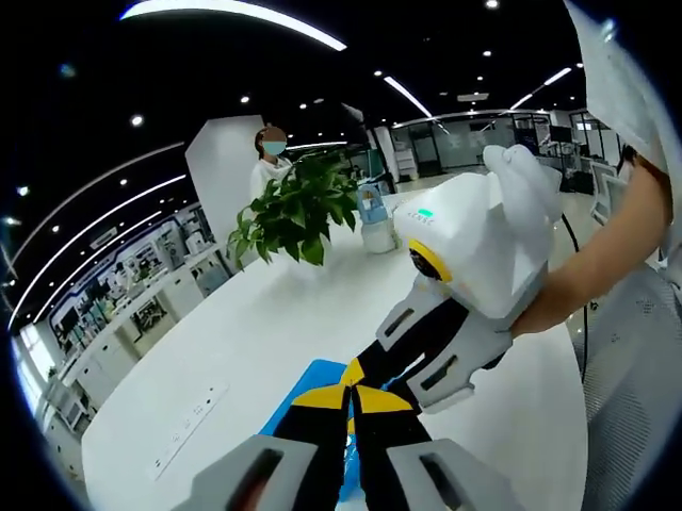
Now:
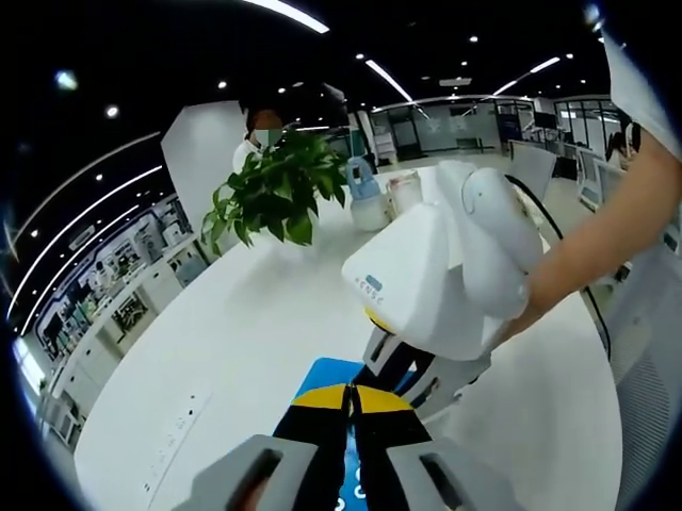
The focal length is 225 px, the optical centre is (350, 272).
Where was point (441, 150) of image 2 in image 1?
[461, 166]
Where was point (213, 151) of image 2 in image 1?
[237, 164]
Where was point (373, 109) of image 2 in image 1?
[394, 124]
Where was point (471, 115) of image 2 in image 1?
[490, 130]
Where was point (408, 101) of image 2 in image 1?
[428, 117]
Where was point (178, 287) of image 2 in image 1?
[199, 295]
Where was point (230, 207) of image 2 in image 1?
[253, 227]
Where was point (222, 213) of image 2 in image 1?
[245, 233]
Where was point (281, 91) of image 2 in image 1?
[303, 106]
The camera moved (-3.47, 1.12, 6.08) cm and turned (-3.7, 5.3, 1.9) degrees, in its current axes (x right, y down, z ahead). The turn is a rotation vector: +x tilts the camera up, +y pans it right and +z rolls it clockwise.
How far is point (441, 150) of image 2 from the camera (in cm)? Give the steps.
Same point in image 1: (461, 166)
Lens distortion: too large to triangulate
Depth ≈ 450.7 cm
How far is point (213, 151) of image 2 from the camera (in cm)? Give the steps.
Same point in image 1: (237, 164)
Lens distortion: too large to triangulate
Depth ≈ 225.1 cm
